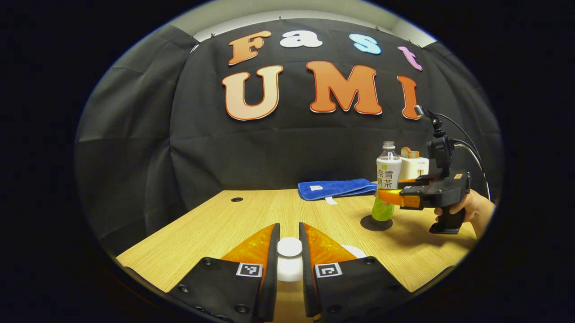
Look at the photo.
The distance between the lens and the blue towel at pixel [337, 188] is 24.1 inches.
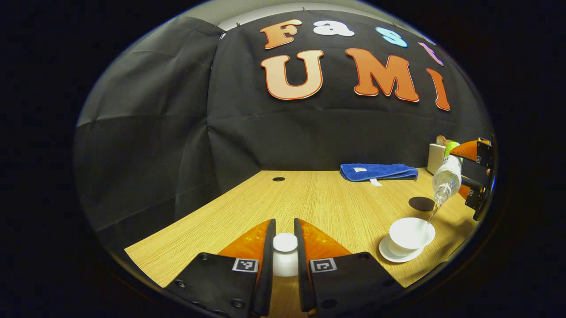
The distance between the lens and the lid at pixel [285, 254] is 3.4 inches.
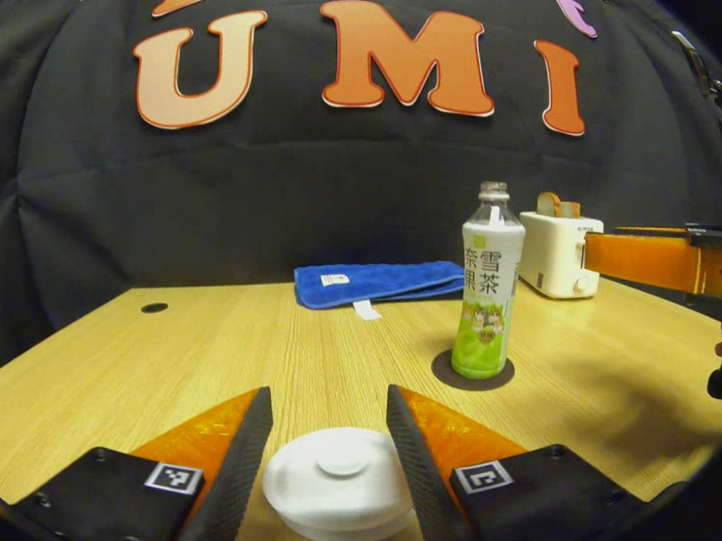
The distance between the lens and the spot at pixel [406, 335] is 17.5 inches.
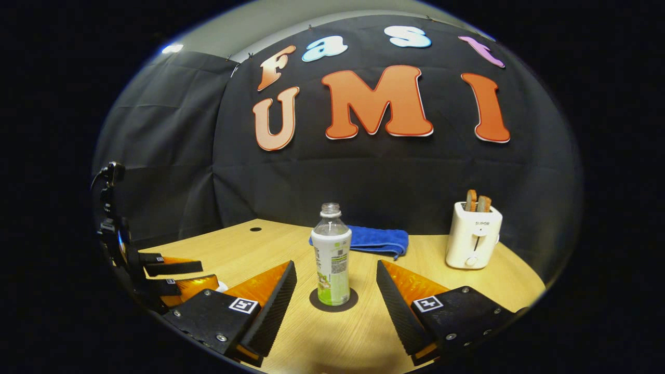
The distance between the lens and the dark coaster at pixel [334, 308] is 8.6 inches.
